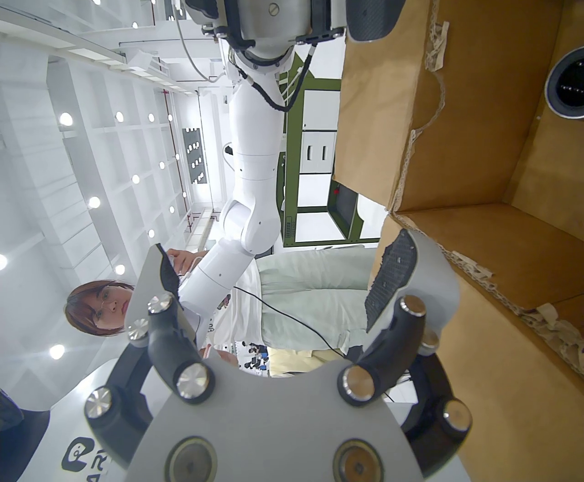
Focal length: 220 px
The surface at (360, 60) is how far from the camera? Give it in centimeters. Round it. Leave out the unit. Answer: 23
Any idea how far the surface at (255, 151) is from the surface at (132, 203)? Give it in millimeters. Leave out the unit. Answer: 6385
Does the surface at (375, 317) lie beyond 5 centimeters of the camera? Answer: yes
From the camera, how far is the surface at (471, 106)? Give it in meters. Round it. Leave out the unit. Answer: 0.21
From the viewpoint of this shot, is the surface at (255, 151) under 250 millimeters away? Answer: no
